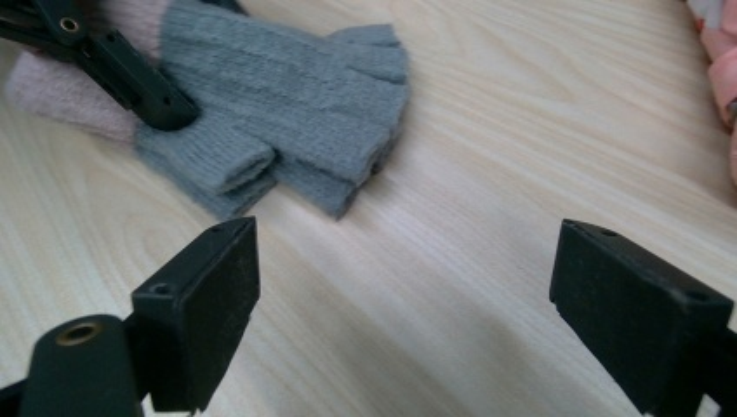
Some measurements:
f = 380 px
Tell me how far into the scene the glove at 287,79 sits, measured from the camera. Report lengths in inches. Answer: around 6 inches
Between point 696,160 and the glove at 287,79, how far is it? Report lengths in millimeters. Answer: around 166 millimeters
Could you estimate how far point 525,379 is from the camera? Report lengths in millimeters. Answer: around 115 millimeters
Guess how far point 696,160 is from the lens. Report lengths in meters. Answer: around 0.15 meters
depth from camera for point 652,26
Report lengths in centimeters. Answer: around 18 centimeters
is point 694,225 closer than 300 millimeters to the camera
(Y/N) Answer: Y
